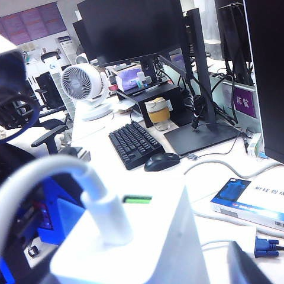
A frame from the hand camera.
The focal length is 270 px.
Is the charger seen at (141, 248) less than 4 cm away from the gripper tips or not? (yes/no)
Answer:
Yes
